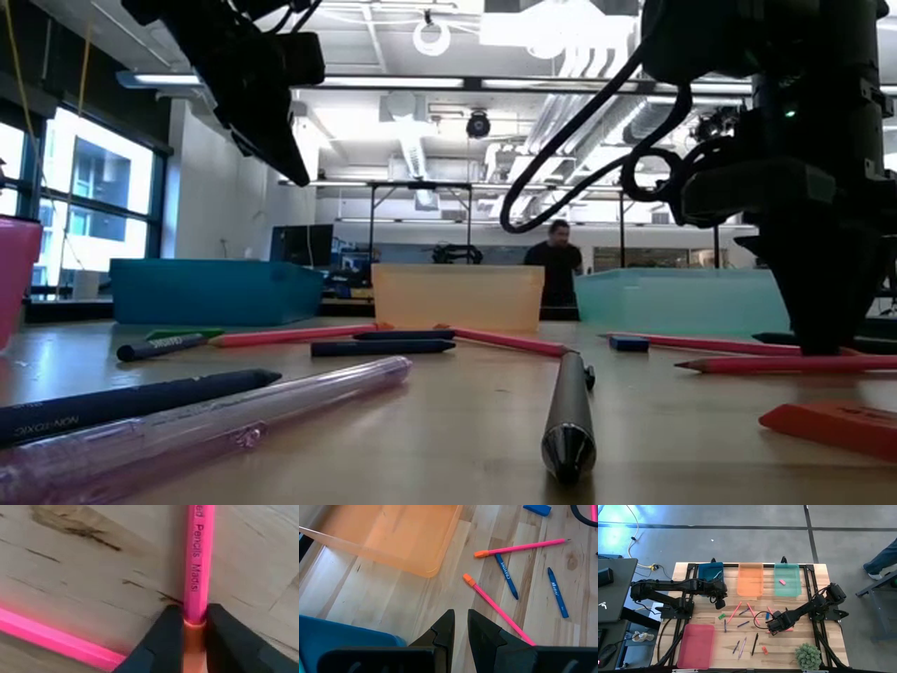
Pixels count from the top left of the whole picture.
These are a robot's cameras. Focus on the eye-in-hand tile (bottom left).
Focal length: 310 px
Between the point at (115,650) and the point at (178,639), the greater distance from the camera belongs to the point at (115,650).
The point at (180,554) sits 95 mm from the camera.
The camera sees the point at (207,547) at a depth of 89 mm.
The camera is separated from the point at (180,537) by 93 mm.
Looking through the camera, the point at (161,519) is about 91 mm away.
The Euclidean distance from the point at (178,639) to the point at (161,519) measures 35 mm.
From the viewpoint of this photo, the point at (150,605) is 102 mm away.
